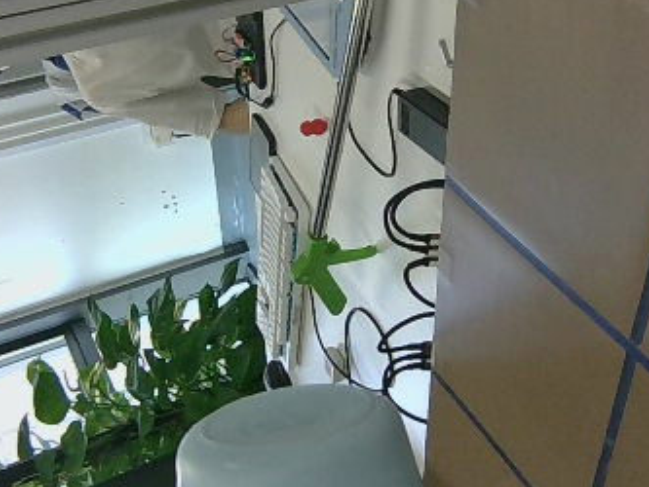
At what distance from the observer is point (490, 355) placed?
0.83 metres

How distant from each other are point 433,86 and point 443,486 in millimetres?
444

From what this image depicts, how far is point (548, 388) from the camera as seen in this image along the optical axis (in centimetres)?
75.2

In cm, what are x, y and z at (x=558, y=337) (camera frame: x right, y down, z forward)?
(18.4, 7.4, 71.6)

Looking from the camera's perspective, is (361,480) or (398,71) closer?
(361,480)

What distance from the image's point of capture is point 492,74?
0.69m

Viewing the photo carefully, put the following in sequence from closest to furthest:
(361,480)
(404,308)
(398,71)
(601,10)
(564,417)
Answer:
(361,480) < (601,10) < (564,417) < (398,71) < (404,308)

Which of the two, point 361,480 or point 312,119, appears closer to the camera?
point 361,480

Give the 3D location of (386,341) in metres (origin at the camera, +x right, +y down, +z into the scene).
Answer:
(0.081, 0.128, 1.187)

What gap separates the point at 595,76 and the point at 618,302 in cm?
16.1

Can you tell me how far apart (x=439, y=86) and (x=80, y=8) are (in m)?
0.45

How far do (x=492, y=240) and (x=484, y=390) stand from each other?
0.567ft

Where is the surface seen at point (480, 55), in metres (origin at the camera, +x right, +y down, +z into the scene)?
(0.120, -0.144, 0.690)

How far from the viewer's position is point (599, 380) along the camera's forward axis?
681 mm

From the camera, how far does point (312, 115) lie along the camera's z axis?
123.8cm

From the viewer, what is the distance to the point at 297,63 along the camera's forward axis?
4.019 feet

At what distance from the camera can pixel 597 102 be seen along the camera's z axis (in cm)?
58.5

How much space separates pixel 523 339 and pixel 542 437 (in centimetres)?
9.1

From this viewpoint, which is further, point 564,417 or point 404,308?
point 404,308

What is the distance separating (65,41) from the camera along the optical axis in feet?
1.77

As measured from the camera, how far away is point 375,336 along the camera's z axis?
49.65 inches

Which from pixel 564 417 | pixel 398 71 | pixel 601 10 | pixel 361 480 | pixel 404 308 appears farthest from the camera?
pixel 404 308

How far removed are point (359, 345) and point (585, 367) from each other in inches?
25.67
